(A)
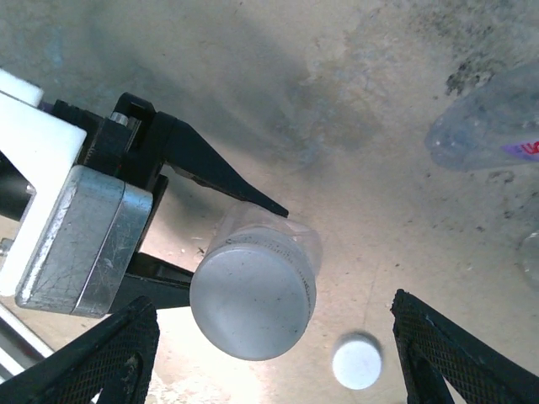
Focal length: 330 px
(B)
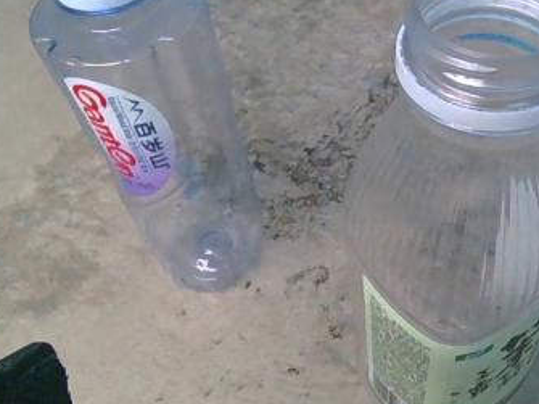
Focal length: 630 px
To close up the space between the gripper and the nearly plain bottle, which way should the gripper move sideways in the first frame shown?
Right
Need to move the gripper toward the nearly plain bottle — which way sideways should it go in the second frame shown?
Left
